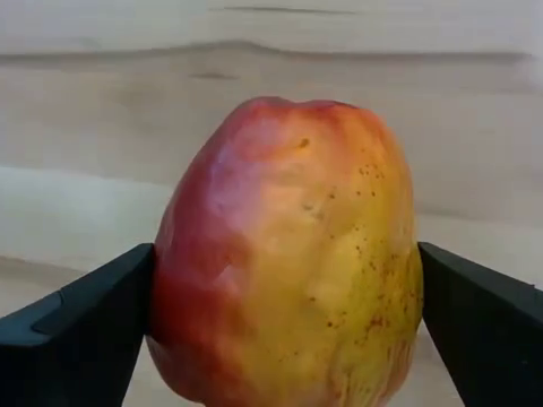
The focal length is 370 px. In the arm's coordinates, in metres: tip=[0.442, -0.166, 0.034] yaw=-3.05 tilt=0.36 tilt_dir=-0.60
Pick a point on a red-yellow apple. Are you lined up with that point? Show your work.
Red-yellow apple: at (283, 260)
Where the gripper would land: (294, 265)
Error right in the image ≈ 0.003 m
Error up in the image ≈ 0.010 m
Image right, in the arm's axes = (cos(yaw), sin(yaw)) = (cos(-3.05), sin(-3.05)) = (-0.996, -0.091)
Image up, in the arm's axes = (-sin(yaw), cos(yaw)) = (0.091, -0.996)
Move = error right · image right + error up · image up = 0.003 · (-0.996, -0.091) + 0.010 · (0.091, -0.996) = (-0.002, -0.010) m
Target = tip + move = (0.442, -0.166) + (-0.002, -0.010) = (0.440, -0.176) m
Length of the move = √((-0.002)² + (-0.010)²) = 0.010 m
Lined up (within 0.02 m)? 0.010 < 0.02, so yes
